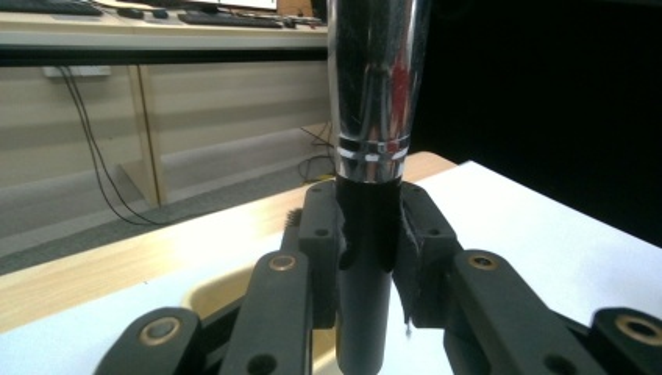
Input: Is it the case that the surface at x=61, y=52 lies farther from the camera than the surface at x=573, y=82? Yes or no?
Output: no
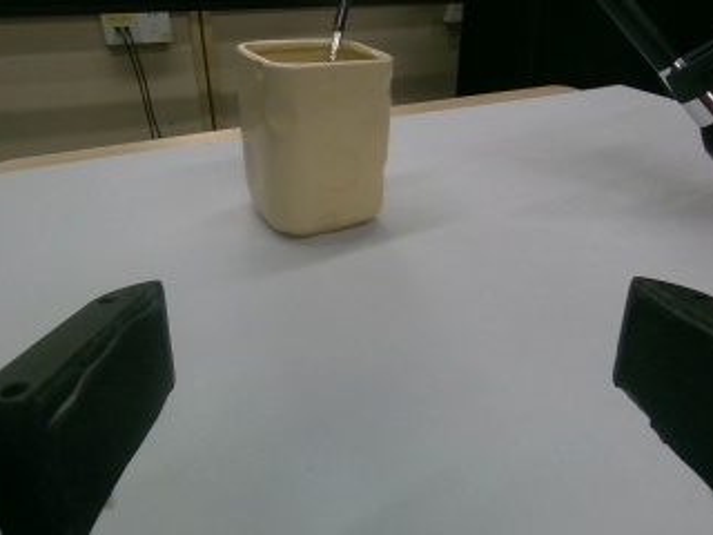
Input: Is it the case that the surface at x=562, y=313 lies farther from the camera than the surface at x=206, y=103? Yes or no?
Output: no
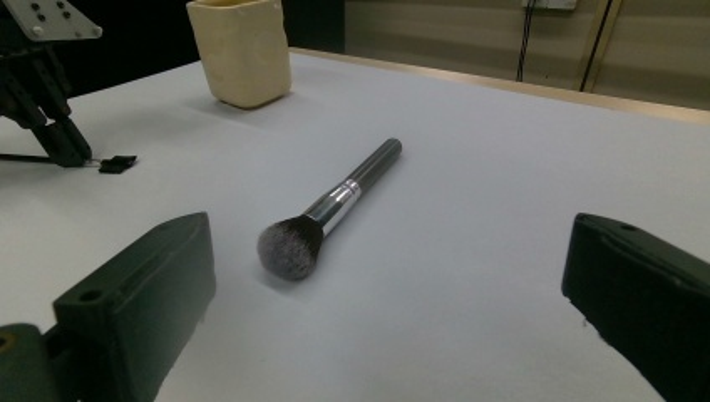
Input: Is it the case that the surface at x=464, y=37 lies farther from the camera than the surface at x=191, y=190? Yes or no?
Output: yes
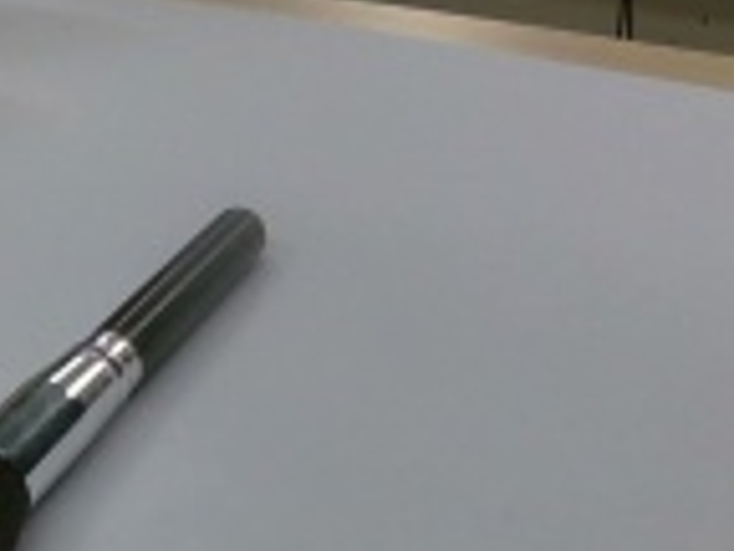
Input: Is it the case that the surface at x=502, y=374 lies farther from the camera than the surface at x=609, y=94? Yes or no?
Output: no
